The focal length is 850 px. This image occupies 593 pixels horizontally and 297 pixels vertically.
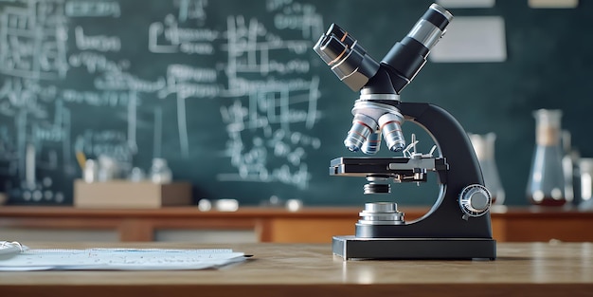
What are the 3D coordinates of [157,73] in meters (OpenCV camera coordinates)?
(-0.61, -0.33, 3.69)

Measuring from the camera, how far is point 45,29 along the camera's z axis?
3730 millimetres

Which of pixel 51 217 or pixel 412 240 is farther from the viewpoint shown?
pixel 51 217

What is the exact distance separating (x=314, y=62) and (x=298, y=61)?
7cm

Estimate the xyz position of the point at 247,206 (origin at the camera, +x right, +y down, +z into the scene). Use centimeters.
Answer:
(-21, 25, 361)

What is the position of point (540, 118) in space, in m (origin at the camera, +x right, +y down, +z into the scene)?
(1.01, -0.13, 3.52)

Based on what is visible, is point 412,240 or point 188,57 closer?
point 412,240

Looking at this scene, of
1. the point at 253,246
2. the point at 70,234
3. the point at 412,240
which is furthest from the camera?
the point at 70,234

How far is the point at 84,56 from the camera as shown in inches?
146

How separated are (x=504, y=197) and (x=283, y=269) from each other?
8.46ft

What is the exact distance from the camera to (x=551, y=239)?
10.3 feet

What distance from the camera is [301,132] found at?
12.0 ft

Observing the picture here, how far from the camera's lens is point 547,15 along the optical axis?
11.9ft

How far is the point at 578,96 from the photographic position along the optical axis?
3633 millimetres

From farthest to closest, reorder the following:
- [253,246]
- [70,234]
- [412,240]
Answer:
1. [70,234]
2. [253,246]
3. [412,240]

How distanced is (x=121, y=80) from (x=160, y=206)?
0.67m

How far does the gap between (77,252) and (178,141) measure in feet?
7.41

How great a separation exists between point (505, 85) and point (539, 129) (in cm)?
26

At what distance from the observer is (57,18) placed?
3727mm

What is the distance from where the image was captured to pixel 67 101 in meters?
3.71

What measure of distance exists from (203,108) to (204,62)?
20 cm

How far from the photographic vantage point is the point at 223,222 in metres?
3.23

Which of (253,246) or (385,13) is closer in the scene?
(253,246)
